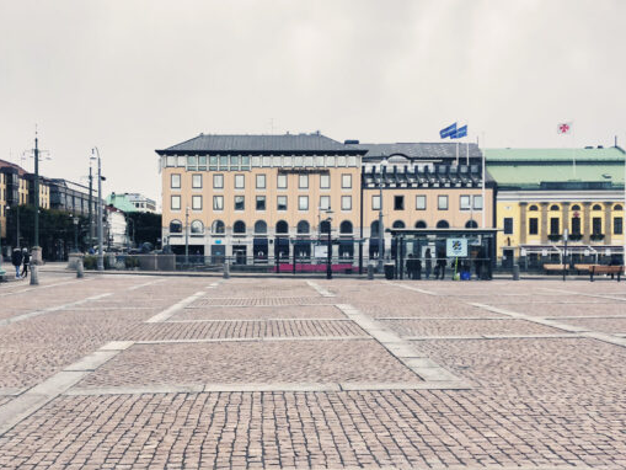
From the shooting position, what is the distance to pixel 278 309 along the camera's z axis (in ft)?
54.1

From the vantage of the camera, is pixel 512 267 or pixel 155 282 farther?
pixel 512 267

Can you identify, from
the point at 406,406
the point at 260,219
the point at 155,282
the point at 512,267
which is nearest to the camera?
the point at 406,406

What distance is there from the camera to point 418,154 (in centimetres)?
8060

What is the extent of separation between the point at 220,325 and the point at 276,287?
46.6 feet

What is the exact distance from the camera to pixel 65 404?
633 centimetres

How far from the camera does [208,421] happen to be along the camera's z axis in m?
5.73

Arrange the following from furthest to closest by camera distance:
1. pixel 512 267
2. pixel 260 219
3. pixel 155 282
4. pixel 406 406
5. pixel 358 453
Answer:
pixel 260 219
pixel 512 267
pixel 155 282
pixel 406 406
pixel 358 453

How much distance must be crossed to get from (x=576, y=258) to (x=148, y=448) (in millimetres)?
67620

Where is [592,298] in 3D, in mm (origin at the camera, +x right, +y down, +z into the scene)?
(8327, 1917, 20938)

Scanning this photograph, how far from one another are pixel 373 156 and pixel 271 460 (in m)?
75.9

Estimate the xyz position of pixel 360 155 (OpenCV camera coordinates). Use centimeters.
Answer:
(539, -903, 7869)

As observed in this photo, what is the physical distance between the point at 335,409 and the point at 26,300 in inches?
609

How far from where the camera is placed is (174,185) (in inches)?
3016

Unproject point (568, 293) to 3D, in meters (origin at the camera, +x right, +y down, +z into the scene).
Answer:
(8.64, 2.00, 23.66)

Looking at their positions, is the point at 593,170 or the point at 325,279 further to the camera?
the point at 593,170

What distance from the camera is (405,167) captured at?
259ft

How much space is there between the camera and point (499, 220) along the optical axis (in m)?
76.6

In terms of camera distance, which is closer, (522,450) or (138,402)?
(522,450)

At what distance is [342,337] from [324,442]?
19.5ft

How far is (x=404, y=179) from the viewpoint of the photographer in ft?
259

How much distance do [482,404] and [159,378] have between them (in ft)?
11.7

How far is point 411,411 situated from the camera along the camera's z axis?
6.17m
